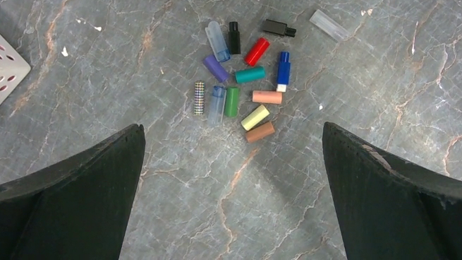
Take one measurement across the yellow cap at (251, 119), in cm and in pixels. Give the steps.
Real span ~ 3.0 cm
Endpoints: (243, 127), (265, 108)
Apparent span = sqrt((265 - 243)**2 + (127 - 108)**2) = 29 px
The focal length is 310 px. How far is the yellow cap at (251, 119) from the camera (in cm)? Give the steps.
Depth = focal length * real span / apparent span = 310 * 3.0 / 29 = 32.1 cm
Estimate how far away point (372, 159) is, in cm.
9.7
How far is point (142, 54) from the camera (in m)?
0.334
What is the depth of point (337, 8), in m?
0.316
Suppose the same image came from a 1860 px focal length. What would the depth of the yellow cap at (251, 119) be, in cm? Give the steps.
Depth = focal length * real span / apparent span = 1860 * 3.0 / 29 = 192.4 cm
